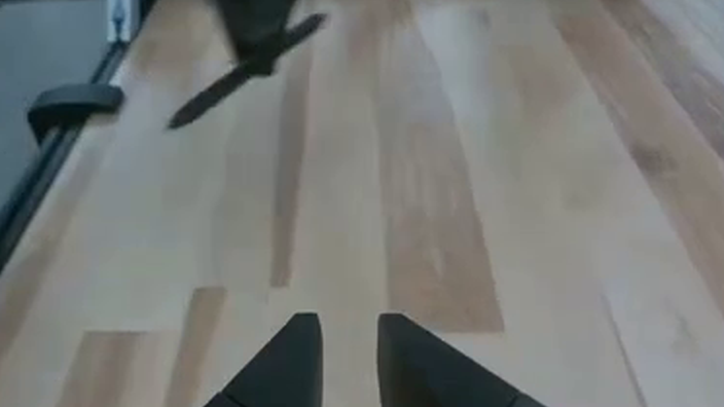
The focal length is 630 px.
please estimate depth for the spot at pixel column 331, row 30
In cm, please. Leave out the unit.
49.3
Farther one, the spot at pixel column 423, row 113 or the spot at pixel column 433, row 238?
spot at pixel column 423, row 113
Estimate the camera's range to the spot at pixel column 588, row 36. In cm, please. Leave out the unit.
47.1
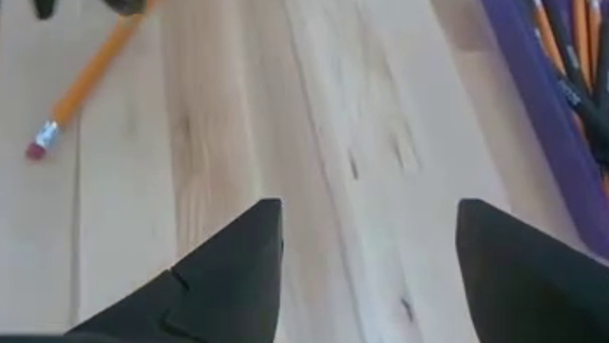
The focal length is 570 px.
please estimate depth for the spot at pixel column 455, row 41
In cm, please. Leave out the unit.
35.6
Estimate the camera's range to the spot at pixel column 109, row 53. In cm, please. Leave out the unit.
31.4
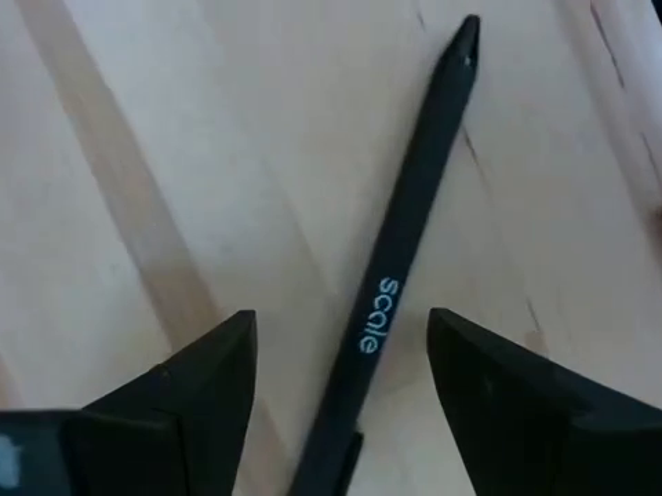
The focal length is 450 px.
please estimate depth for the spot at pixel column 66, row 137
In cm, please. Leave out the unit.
11.1
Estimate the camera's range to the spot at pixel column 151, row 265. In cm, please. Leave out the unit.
11.2
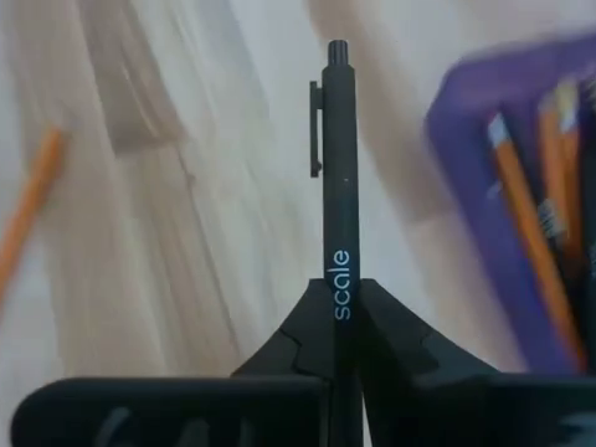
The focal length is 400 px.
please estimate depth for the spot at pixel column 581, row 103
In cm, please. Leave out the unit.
22.8
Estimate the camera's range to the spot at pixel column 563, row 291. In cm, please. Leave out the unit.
19.0
